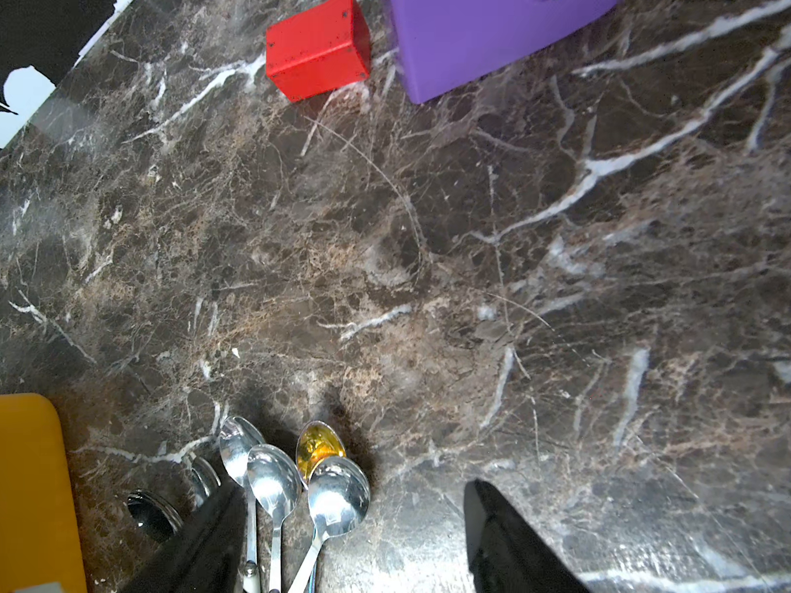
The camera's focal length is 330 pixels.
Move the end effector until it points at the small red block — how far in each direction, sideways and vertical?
21 millimeters left, 125 millimeters up.
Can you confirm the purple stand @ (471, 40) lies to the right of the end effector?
Yes.
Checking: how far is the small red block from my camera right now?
Approximately 190 millimeters.
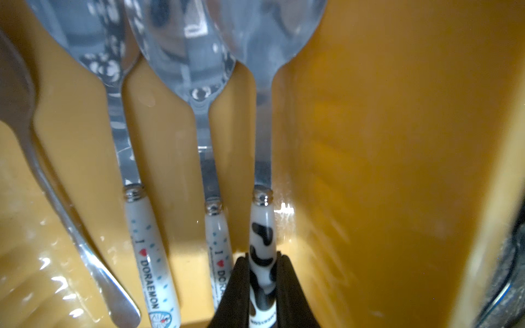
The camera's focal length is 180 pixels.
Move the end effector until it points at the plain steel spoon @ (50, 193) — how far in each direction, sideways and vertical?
94 millimeters left, 38 millimeters up.
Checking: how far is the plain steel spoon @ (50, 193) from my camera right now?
Approximately 83 millimeters.
